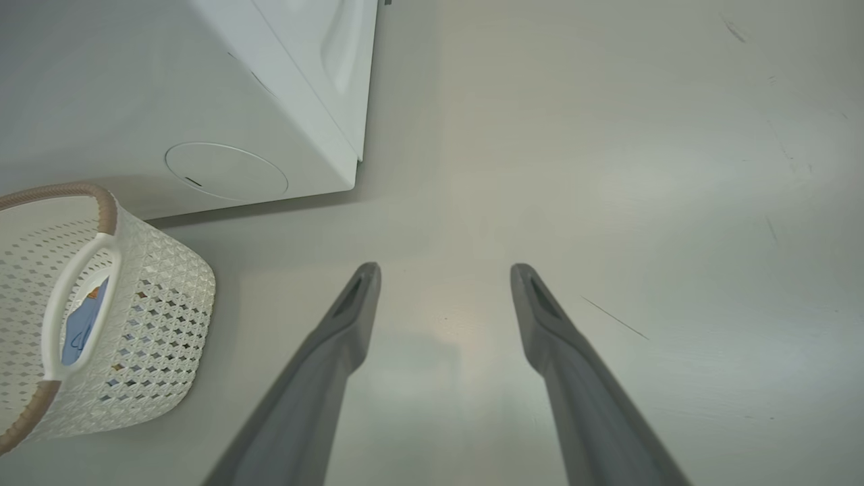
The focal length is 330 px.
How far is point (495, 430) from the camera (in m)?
0.293
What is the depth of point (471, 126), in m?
0.424
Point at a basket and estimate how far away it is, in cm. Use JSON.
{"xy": [135, 318], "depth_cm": 29.5}
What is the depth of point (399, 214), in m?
0.399
